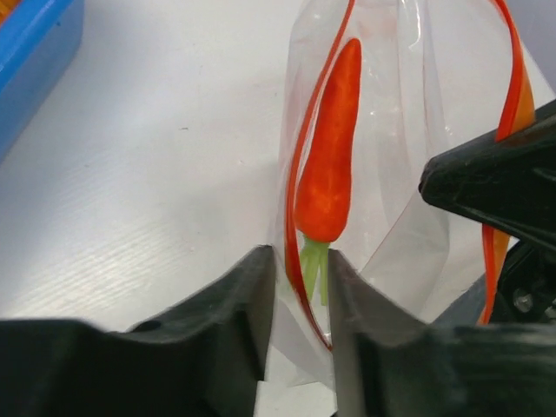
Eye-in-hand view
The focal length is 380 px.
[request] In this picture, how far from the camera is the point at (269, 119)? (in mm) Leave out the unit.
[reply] 401
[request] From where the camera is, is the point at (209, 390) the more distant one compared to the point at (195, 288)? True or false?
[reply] false
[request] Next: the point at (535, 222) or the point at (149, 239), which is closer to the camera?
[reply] point at (535, 222)
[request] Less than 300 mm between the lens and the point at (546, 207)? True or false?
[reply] true
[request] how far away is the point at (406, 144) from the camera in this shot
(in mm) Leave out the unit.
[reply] 454
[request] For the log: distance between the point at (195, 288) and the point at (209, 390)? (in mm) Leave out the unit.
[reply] 278
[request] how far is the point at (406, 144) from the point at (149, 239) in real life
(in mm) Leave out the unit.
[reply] 312
